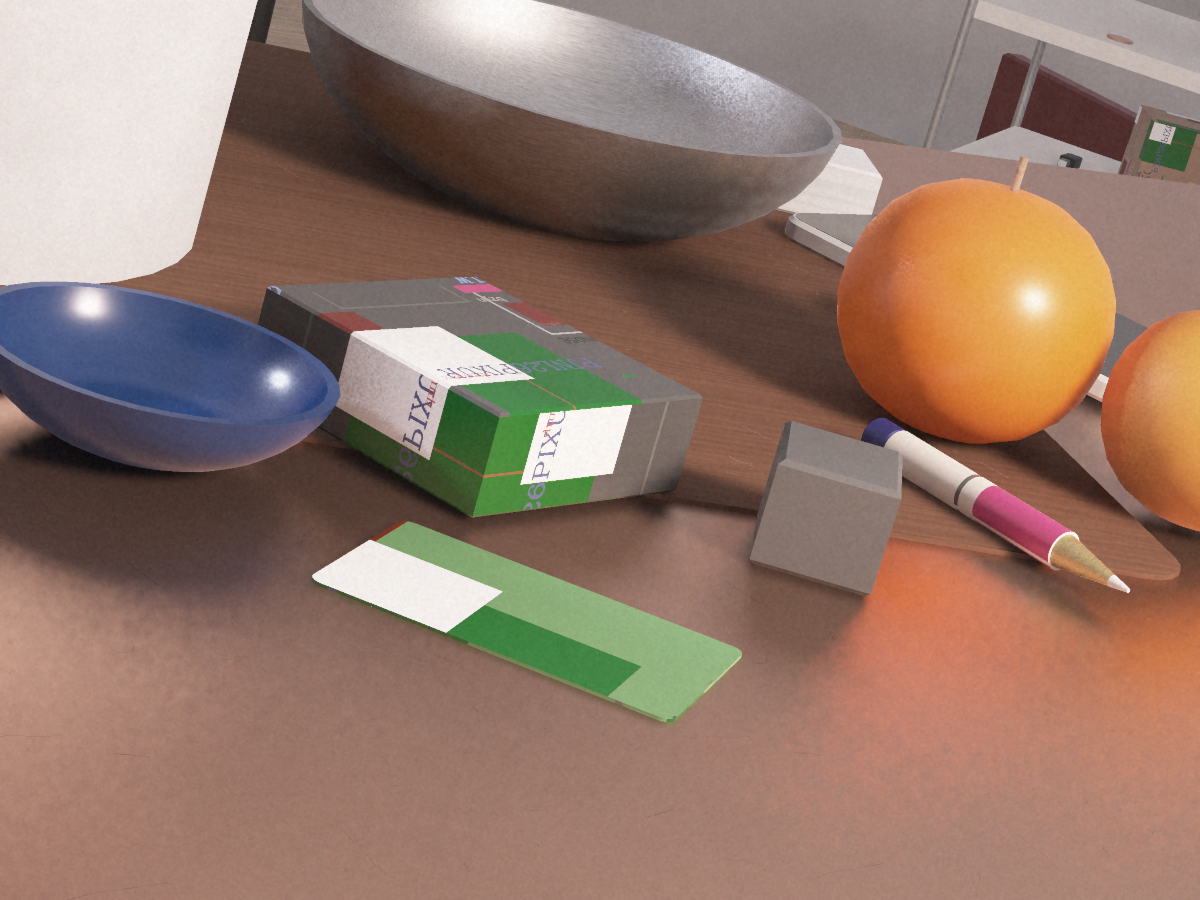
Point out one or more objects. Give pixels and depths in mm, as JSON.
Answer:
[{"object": "bowl", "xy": [156, 373], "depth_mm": 758}, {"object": "box", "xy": [486, 394], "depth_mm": 744}]

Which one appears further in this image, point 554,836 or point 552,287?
point 552,287

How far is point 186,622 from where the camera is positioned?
644mm

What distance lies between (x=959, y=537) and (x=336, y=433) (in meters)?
0.171

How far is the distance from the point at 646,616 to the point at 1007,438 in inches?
8.40

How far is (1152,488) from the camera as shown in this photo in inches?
34.30

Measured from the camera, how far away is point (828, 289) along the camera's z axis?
103.5 cm

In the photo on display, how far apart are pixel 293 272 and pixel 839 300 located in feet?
0.510

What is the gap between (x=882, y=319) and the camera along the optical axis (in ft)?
2.885

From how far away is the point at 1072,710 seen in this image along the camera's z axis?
2.404 feet

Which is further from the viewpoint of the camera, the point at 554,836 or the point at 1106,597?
the point at 1106,597

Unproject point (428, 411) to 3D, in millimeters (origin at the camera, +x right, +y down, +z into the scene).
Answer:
(-41, -9, 747)

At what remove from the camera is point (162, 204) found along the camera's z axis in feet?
2.770

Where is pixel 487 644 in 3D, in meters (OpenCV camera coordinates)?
(-0.024, 0.041, 0.673)

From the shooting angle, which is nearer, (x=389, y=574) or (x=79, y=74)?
(x=389, y=574)

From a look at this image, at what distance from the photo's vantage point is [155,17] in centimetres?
80.7

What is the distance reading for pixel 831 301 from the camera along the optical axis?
3.351 ft

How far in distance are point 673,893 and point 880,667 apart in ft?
0.498
